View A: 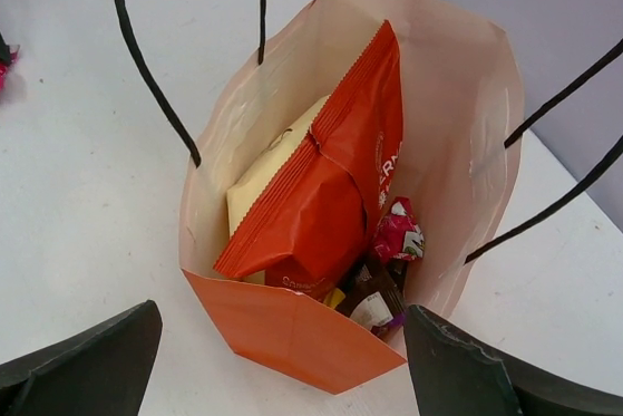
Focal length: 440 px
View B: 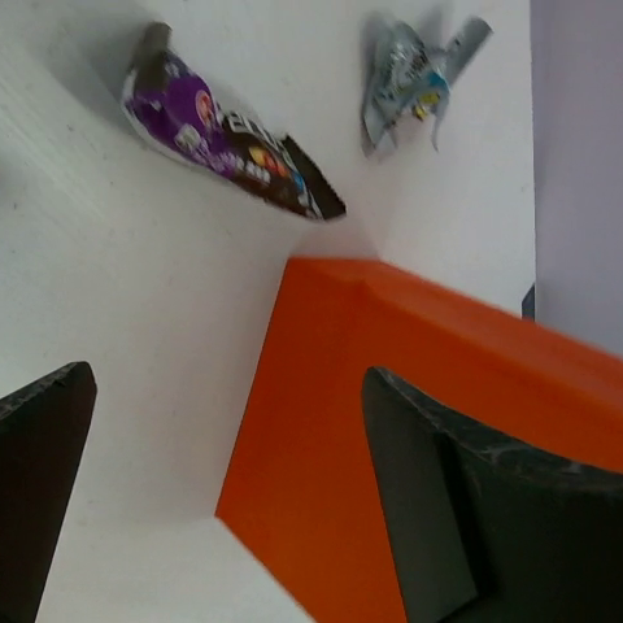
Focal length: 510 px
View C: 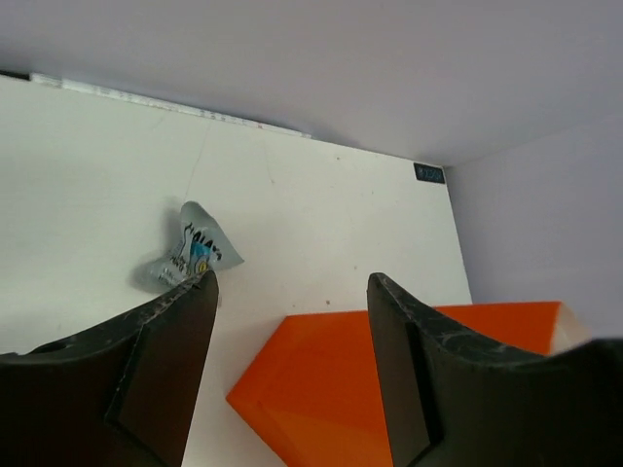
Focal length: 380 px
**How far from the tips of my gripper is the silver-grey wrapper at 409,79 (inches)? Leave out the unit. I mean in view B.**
9.6

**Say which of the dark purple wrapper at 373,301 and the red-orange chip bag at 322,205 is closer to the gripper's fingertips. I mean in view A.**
red-orange chip bag

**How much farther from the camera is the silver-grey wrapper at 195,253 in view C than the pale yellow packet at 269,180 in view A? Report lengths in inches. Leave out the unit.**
3.6

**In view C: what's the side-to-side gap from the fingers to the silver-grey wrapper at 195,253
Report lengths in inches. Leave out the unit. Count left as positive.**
+3.6

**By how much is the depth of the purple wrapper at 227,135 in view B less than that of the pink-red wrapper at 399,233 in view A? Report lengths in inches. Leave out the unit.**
5.5

